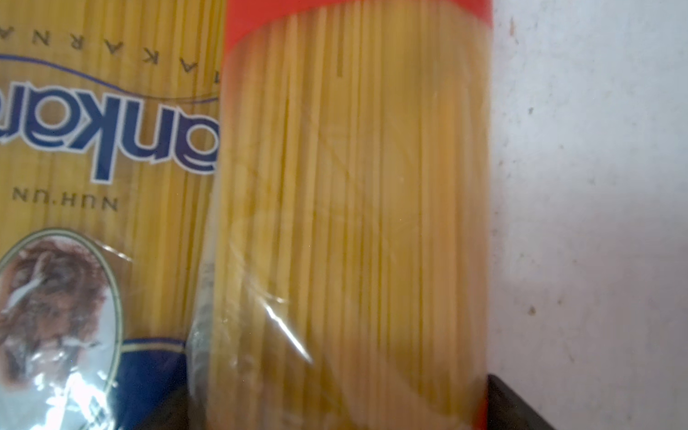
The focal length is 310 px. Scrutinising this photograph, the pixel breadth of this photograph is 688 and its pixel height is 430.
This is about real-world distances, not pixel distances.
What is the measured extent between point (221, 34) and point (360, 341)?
3.81 inches

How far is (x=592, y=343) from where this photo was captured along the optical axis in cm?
9.5

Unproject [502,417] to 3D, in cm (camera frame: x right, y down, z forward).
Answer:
(4.1, 4.9, 8.1)

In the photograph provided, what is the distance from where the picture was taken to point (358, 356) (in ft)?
0.229

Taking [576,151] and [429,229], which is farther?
[576,151]

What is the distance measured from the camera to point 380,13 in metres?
0.079

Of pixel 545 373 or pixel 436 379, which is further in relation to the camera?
pixel 545 373

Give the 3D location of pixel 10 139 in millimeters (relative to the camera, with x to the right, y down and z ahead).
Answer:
(-93, -20, 83)

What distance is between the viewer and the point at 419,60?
0.079 meters

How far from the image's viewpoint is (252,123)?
0.076 metres

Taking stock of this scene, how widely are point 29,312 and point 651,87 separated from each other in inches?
7.62

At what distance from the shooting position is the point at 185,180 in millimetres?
92

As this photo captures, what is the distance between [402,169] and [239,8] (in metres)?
0.059

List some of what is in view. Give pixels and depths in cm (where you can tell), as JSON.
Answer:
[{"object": "long red plastic spaghetti bag", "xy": [355, 158], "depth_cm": 7.5}, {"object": "white tabletop", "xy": [626, 182], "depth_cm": 9.9}, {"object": "dark blue clear-topped spaghetti bag", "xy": [70, 134]}]

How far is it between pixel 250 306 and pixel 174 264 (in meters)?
0.035

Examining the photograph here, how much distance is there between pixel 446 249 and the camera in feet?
0.250

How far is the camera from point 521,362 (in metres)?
0.097

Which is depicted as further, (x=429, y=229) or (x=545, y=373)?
(x=545, y=373)
